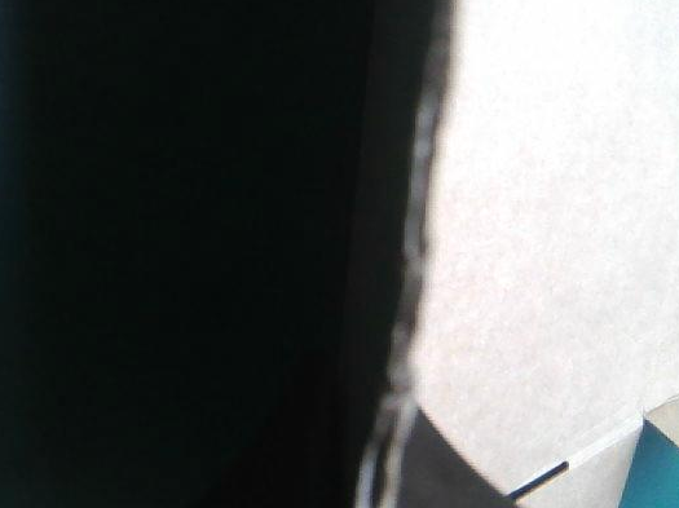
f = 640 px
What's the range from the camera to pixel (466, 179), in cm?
16.7 cm
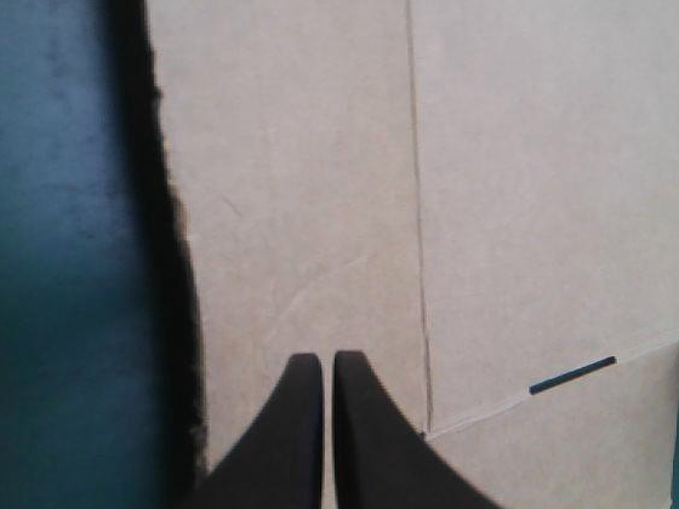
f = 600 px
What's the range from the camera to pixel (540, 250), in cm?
26.3 cm
